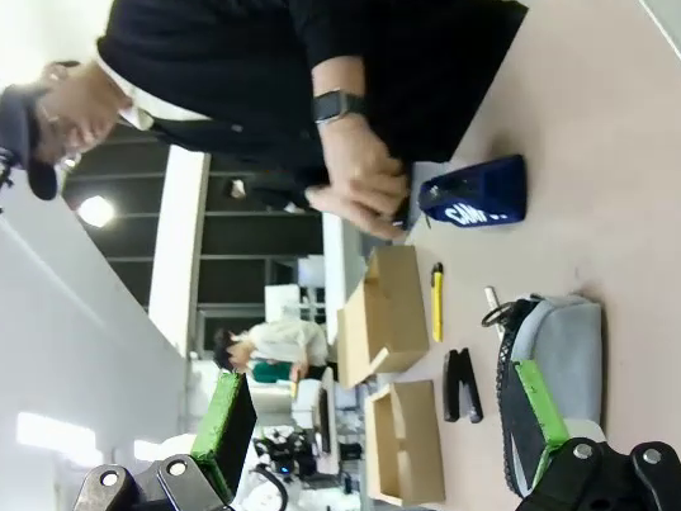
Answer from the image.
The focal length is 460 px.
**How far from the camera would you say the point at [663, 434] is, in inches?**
Around 11.5 inches.

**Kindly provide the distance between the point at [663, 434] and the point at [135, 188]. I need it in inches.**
Around 230.6 inches.

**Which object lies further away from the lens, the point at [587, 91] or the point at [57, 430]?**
The point at [57, 430].

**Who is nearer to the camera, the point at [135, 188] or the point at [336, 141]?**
The point at [336, 141].

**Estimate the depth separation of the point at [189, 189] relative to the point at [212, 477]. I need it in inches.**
Around 210.9 inches.

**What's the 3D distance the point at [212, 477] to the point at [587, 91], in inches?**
Around 18.1 inches.

